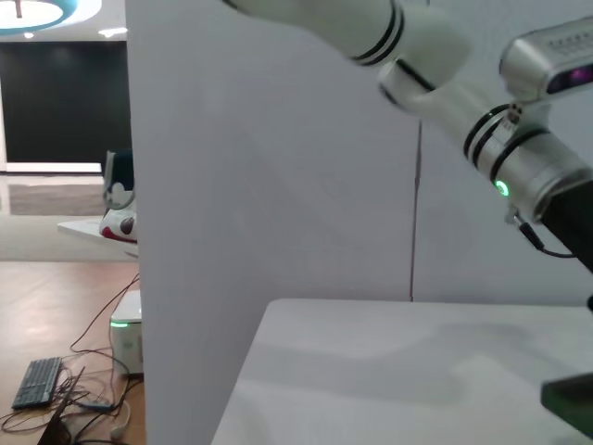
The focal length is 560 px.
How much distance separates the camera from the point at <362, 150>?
75.0 cm.

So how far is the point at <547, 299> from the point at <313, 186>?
35.6 cm.

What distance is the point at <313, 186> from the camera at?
76.1 cm.

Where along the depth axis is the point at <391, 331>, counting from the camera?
65.6 cm.

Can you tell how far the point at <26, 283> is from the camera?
356.1 cm.

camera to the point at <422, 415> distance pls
47.5 cm.

